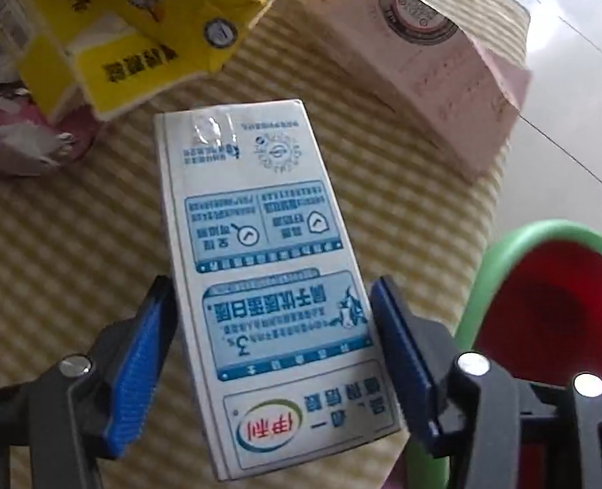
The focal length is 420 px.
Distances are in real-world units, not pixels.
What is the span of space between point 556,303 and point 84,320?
37.4 centimetres

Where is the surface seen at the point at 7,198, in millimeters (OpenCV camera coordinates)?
(-138, -16, 159)

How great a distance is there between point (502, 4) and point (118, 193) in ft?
1.04

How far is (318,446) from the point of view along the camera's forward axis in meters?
0.10

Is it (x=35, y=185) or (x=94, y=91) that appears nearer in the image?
(x=94, y=91)

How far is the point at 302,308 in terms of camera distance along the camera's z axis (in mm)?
108

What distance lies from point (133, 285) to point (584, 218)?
0.98m

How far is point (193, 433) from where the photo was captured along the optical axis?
152mm

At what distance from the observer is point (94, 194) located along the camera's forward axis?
16.9 cm

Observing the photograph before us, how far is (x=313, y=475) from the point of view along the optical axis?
0.508 feet

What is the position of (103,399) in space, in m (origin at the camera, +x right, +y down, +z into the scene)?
(-0.040, 0.034, 0.075)

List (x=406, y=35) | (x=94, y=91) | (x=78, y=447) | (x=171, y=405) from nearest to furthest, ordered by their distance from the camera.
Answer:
(x=78, y=447) < (x=94, y=91) < (x=171, y=405) < (x=406, y=35)

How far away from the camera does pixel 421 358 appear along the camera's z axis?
0.293 feet

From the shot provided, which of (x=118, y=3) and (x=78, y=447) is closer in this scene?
(x=78, y=447)

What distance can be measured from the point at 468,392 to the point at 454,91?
6.23 inches

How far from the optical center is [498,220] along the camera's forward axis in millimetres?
751

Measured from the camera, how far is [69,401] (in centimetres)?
6.7

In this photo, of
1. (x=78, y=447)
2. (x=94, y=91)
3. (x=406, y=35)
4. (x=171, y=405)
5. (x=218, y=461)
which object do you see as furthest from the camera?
(x=406, y=35)

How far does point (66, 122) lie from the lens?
14.0cm

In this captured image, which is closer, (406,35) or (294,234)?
(294,234)

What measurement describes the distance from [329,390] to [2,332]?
0.14 metres

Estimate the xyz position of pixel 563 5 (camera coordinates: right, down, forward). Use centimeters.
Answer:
(96.9, -79.9, 107.9)

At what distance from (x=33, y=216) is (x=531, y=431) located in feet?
0.65
